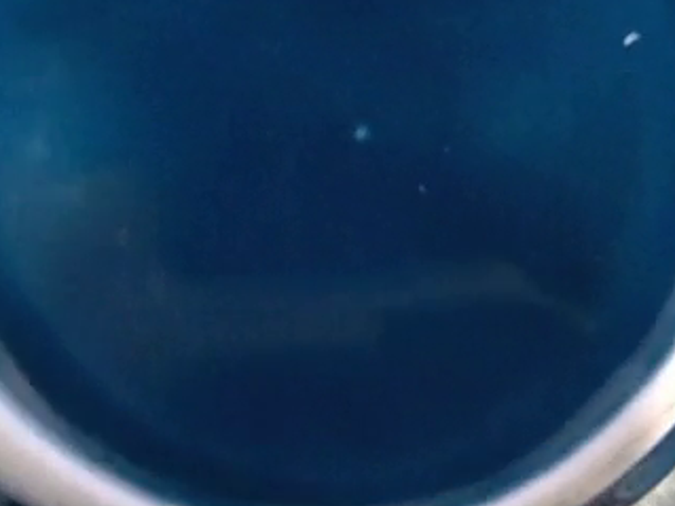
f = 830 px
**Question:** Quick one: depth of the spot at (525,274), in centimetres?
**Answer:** approximately 7.5 centimetres

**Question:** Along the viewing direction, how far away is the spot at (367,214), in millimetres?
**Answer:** approximately 75 millimetres

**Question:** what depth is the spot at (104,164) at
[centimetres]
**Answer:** approximately 7.3 centimetres

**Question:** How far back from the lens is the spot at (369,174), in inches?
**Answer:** approximately 2.9 inches

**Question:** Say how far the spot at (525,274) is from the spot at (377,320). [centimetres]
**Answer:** approximately 1.4 centimetres

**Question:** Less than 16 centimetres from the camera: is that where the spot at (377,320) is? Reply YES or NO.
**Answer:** YES

